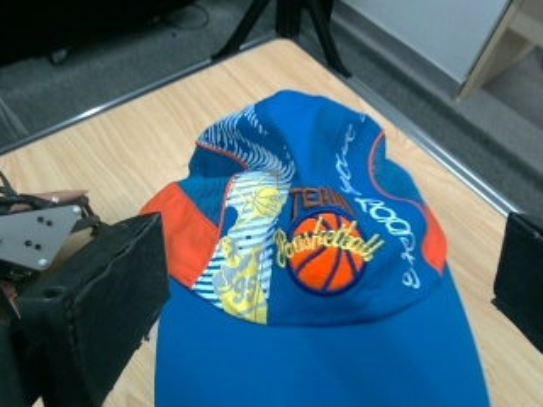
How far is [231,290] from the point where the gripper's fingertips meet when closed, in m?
0.071

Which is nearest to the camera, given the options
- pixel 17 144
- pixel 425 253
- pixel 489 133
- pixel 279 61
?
pixel 425 253

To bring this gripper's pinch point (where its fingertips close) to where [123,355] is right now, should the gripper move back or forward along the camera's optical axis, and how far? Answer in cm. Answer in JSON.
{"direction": "back", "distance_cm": 3.6}

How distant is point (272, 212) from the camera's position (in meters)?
0.164

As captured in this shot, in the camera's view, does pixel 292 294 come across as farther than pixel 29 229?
No

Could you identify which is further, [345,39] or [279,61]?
[345,39]

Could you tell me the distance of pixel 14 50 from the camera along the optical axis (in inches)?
52.24

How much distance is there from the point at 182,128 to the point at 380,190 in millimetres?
398

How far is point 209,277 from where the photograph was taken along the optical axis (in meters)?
0.173

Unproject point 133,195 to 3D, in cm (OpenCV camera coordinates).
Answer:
(-16.9, -0.9, 46.9)

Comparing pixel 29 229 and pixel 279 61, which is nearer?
pixel 29 229

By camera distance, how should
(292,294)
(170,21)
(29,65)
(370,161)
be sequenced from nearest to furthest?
(292,294)
(370,161)
(29,65)
(170,21)

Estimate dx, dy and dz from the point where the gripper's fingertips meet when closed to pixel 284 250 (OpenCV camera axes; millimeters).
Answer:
(-12, 12, 36)

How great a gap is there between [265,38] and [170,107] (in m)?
1.269

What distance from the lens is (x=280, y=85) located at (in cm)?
58.6

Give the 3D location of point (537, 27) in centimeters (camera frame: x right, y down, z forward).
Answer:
(85.5, -56.7, 111.6)

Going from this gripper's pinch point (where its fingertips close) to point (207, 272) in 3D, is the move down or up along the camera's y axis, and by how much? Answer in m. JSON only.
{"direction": "down", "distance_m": 0.026}

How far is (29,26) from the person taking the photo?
1.304 metres

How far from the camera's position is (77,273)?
0.067m

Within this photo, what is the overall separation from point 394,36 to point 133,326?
1.744 meters

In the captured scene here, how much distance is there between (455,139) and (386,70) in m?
0.440

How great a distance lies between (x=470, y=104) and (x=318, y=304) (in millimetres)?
1594

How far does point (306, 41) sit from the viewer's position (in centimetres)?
168.6

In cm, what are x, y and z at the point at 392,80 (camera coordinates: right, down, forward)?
(51.2, -51.8, 151.5)

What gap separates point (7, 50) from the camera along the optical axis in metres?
1.311

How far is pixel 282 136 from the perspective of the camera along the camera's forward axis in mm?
169

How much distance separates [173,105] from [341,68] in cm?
109.6
